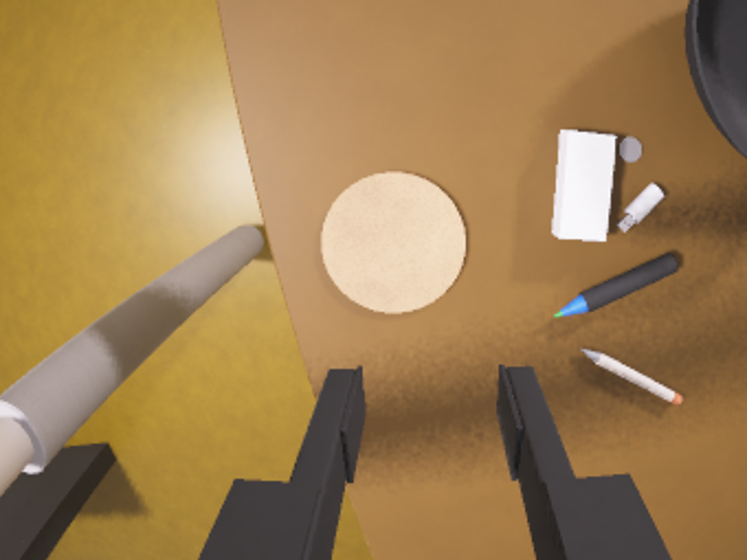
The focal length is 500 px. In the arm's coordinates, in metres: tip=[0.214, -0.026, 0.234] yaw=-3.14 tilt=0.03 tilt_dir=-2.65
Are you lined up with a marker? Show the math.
Marker: at (622, 286)
Going straight down, the gripper lands at: (420, 238)
Error right in the image ≈ 0.148 m
Error up in the image ≈ -0.033 m
Image right, in the arm's axes = (cos(yaw), sin(yaw)) = (cos(-3.14), sin(-3.14)) = (-1.000, -0.002)
Image up, in the arm's axes = (-sin(yaw), cos(yaw)) = (0.002, -1.000)
Move = error right × image right + error up × image up = 0.148 × (-1.000, -0.002) + (-0.033) × (0.002, -1.000) = (-0.148, 0.033) m
Target = tip + move = (0.214, -0.026) + (-0.148, 0.033) = (0.066, 0.007) m
Length of the move = √((-0.148)² + 0.033²) = 0.152 m
Lined up (within 0.02 m)? 0.152 ≥ 0.02, so no
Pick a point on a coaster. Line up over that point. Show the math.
Coaster: at (394, 242)
Going straight down, the gripper lands at: (420, 238)
Error right in the image ≈ -0.018 m
Error up in the image ≈ -0.003 m
Image right, in the arm's axes = (cos(yaw), sin(yaw)) = (cos(-3.14), sin(-3.14)) = (-1.000, -0.002)
Image up, in the arm's axes = (-sin(yaw), cos(yaw)) = (0.002, -1.000)
Move = error right × image right + error up × image up = -0.018 × (-1.000, -0.002) + (-0.003) × (0.002, -1.000) = (0.018, 0.003) m
Target = tip + move = (0.214, -0.026) + (0.018, 0.003) = (0.232, -0.023) m
Length of the move = √(0.018² + 0.003²) = 0.018 m
Already lined up (within 0.02 m)? 0.018 < 0.02, so yes
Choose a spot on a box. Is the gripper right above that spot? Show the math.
Box: at (583, 185)
Going straight down, the gripper lands at: (420, 238)
Error right in the image ≈ 0.109 m
Error up in the image ≈ 0.040 m
Image right, in the arm's axes = (cos(yaw), sin(yaw)) = (cos(-3.14), sin(-3.14)) = (-1.000, -0.002)
Image up, in the arm's axes = (-sin(yaw), cos(yaw)) = (0.002, -1.000)
Move = error right × image right + error up × image up = 0.109 × (-1.000, -0.002) + 0.040 × (0.002, -1.000) = (-0.109, -0.040) m
Target = tip + move = (0.214, -0.026) + (-0.109, -0.040) = (0.105, -0.066) m
Length of the move = √((-0.109)² + (-0.040)²) = 0.116 m
Lined up (within 0.02 m)? 0.116 ≥ 0.02, so no
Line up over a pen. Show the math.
Pen: at (633, 376)
Going straight down, the gripper lands at: (420, 238)
Error right in the image ≈ 0.172 m
Error up in the image ≈ -0.112 m
Image right, in the arm's axes = (cos(yaw), sin(yaw)) = (cos(-3.14), sin(-3.14)) = (-1.000, -0.002)
Image up, in the arm's axes = (-sin(yaw), cos(yaw)) = (0.002, -1.000)
Move = error right × image right + error up × image up = 0.172 × (-1.000, -0.002) + (-0.112) × (0.002, -1.000) = (-0.172, 0.112) m
Target = tip + move = (0.214, -0.026) + (-0.172, 0.112) = (0.042, 0.086) m
Length of the move = √((-0.172)² + 0.112²) = 0.205 m
Already lined up (within 0.02 m)? 0.205 ≥ 0.02, so no
